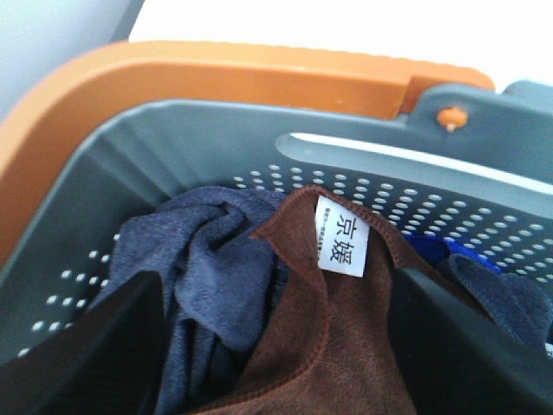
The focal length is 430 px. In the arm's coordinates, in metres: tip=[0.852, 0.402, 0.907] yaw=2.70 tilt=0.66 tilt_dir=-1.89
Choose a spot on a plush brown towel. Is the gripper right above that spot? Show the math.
Plush brown towel: at (346, 333)
Where the gripper would land: (286, 307)
Gap right in the image ≈ 0.027 m
Gap up in the image ≈ -0.011 m
Image right, in the arm's axes = (cos(yaw), sin(yaw)) = (cos(2.70), sin(2.70)) = (-0.904, 0.427)
Image up, in the arm's axes = (-sin(yaw), cos(yaw)) = (-0.427, -0.904)
Move = gap right · image right + gap up · image up = 0.027 · (-0.904, 0.427) + (-0.011) · (-0.427, -0.904) = (-0.020, 0.021) m
Target = tip + move = (0.852, 0.402) + (-0.020, 0.021) = (0.832, 0.423) m
Length of the move = √((-0.020)² + 0.021²) = 0.029 m
Lined up (within 0.02 m)? 0.029 ≥ 0.02, so no
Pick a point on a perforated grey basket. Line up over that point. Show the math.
Perforated grey basket: at (199, 147)
Where the gripper would land: (286, 307)
Gap right in the image ≈ -0.037 m
Gap up in the image ≈ 0.065 m
Image right, in the arm's axes = (cos(yaw), sin(yaw)) = (cos(2.70), sin(2.70)) = (-0.904, 0.427)
Image up, in the arm's axes = (-sin(yaw), cos(yaw)) = (-0.427, -0.904)
Move = gap right · image right + gap up · image up = -0.037 · (-0.904, 0.427) + 0.065 · (-0.427, -0.904) = (0.006, -0.075) m
Target = tip + move = (0.852, 0.402) + (0.006, -0.075) = (0.858, 0.327) m
Length of the move = √(0.006² + (-0.075)²) = 0.075 m
Lined up before the move (within 0.02 m)? 0.075 ≥ 0.02, so no
